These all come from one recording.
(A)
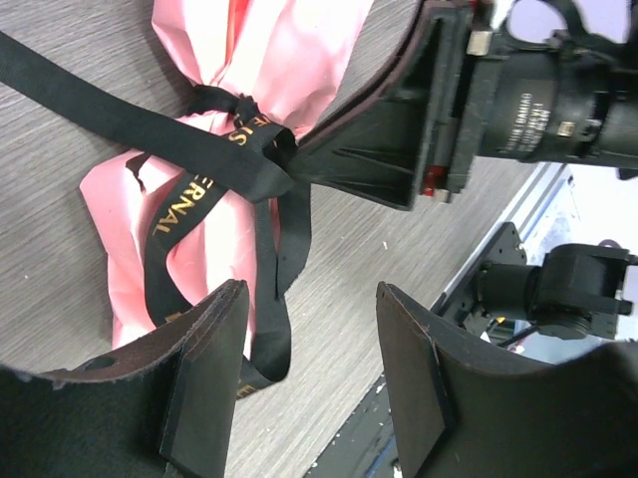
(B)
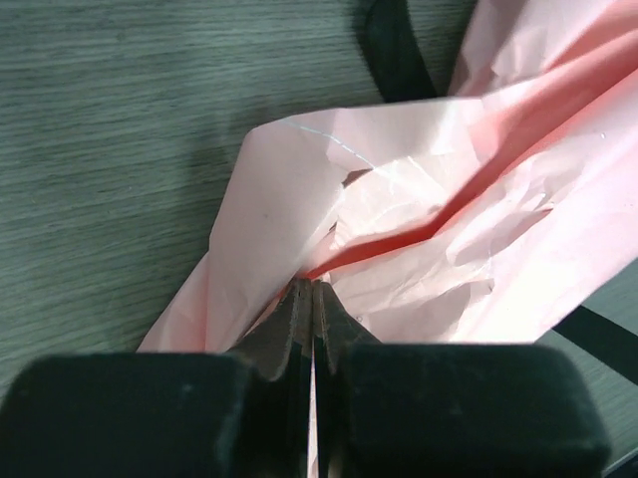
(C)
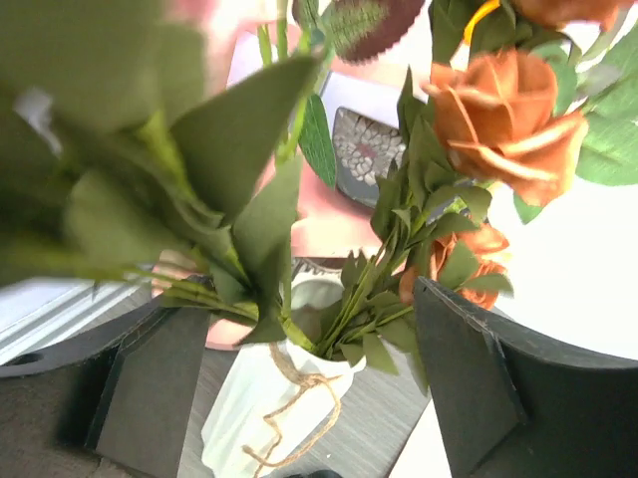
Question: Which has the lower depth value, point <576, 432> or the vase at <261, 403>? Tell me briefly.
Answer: Measured from the camera, the closer of point <576, 432> and the vase at <261, 403> is point <576, 432>.

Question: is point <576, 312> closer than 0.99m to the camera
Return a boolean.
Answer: true

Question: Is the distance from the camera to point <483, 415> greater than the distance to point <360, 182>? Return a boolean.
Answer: false

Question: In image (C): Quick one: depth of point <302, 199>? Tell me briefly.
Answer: Point <302, 199> appears at a camera distance of 0.376m.

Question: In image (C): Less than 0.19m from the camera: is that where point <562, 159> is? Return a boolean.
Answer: true

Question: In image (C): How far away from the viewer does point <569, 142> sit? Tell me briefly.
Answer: From where the picture was taken, point <569, 142> is about 0.111m away.

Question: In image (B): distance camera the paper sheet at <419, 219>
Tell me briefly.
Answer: From the lens, the paper sheet at <419, 219> is about 0.135m away.

